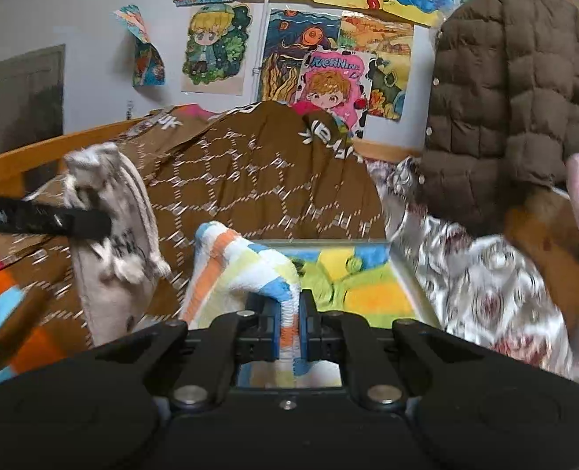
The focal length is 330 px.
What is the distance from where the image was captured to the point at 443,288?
51.0 cm

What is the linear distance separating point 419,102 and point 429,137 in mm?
348

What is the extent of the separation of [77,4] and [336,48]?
128.4cm

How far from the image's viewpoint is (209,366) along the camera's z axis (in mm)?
69

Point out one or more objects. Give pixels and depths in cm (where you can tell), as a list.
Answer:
- brown quilt (257,184): 67.2 cm
- picture tray (407,276): 54.5 cm
- striped sock (244,263)

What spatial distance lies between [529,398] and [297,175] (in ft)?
2.23

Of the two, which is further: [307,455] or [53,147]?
[53,147]

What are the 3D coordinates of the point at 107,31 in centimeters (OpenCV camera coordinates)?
(-81.3, -90.7, 108.5)

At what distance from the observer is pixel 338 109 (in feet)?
3.69

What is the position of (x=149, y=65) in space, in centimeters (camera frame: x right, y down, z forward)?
(-55.3, -66.9, 108.5)

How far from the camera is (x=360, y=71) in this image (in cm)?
106.9

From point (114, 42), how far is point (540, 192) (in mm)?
1610

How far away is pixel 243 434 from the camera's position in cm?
4.8

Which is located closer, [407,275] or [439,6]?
[407,275]

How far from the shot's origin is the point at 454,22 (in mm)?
712

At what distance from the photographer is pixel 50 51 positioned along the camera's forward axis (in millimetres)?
1110

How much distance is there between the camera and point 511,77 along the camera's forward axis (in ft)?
1.82

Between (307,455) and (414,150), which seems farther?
(414,150)
